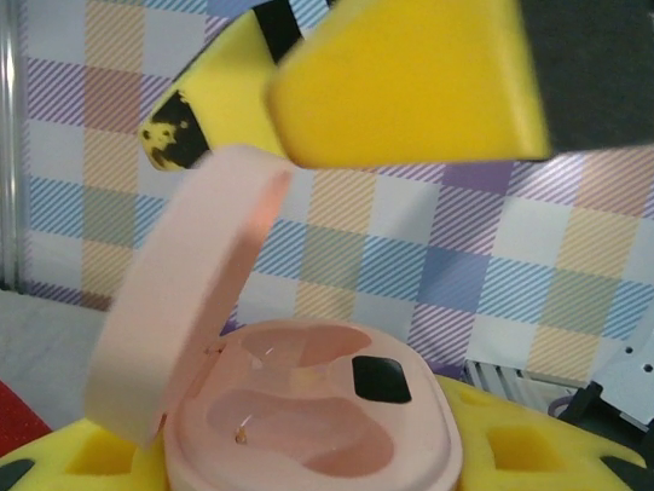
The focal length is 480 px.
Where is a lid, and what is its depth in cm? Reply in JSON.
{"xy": [156, 363], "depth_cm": 5.6}
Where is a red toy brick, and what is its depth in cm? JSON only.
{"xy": [4, 420], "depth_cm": 40.8}
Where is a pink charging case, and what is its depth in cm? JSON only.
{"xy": [285, 417], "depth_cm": 6.6}
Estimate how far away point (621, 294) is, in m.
0.651
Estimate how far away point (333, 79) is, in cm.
6.5
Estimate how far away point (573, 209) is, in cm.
63.3
